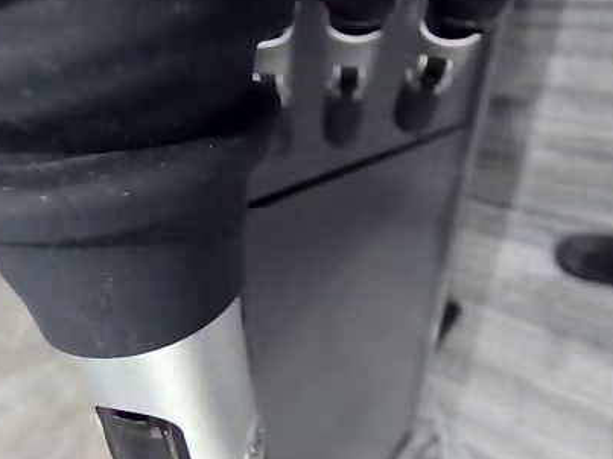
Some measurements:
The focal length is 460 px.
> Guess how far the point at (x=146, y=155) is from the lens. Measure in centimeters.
Close to 5.7 centimeters.
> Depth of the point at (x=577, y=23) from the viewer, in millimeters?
Depth: 520 millimeters.
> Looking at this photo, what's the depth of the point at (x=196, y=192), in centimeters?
6.0 centimeters or so.
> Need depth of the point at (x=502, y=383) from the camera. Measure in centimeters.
The point at (x=502, y=383) sits about 73.2 centimeters away.
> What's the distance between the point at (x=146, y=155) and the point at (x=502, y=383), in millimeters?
I get 790 millimeters.
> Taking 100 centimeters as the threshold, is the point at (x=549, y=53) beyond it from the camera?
No.
